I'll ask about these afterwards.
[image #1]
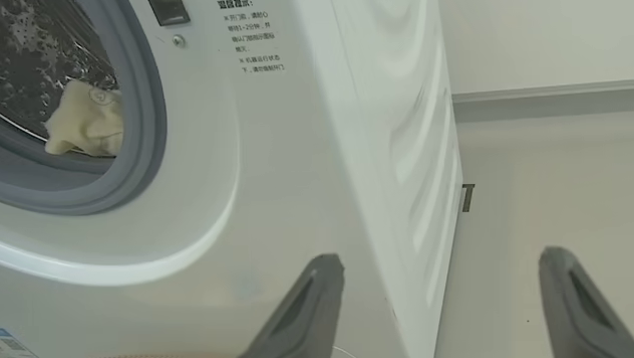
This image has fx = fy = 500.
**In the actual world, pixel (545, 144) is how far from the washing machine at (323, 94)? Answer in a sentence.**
Taking depth into account, pixel (545, 144) and the washing machine at (323, 94) are 26 inches apart.

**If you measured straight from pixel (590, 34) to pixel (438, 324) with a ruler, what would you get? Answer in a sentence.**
Taking depth into account, pixel (590, 34) and pixel (438, 324) are 23 inches apart.

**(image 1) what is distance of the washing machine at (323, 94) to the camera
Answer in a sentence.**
The washing machine at (323, 94) sits 13 inches from the camera.

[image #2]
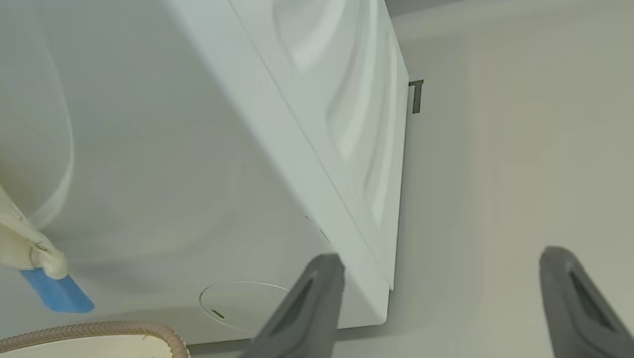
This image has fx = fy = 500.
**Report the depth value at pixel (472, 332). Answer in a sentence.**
Pixel (472, 332) appears at a camera distance of 18 inches.

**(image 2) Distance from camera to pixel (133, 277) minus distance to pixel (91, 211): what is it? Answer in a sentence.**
The distance from the camera to pixel (133, 277) minus the distance to pixel (91, 211) comes out to 3 inches.

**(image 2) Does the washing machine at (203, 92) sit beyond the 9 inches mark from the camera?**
yep

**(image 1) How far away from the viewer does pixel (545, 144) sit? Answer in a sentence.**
Pixel (545, 144) appears at a camera distance of 34 inches.

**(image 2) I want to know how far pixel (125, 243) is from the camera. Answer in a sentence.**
From the lens, pixel (125, 243) is about 17 inches away.

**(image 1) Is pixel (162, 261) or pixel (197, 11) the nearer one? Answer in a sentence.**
Of pixel (162, 261) and pixel (197, 11), the lower depth value goes to pixel (197, 11).

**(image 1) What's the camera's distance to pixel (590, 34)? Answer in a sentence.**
From the lens, pixel (590, 34) is about 31 inches away.

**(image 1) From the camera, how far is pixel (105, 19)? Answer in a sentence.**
Relative to the camera, pixel (105, 19) sits at a depth of 15 inches.

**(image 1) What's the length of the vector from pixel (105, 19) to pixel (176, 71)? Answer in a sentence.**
The distance separating pixel (105, 19) and pixel (176, 71) is roughly 2 inches.

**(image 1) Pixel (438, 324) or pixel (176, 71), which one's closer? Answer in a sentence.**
In the depth comparison of pixel (176, 71) and pixel (438, 324), the closer one is pixel (176, 71).

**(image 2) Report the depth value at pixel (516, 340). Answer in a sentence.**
The distance between the lens and pixel (516, 340) is 17 inches.

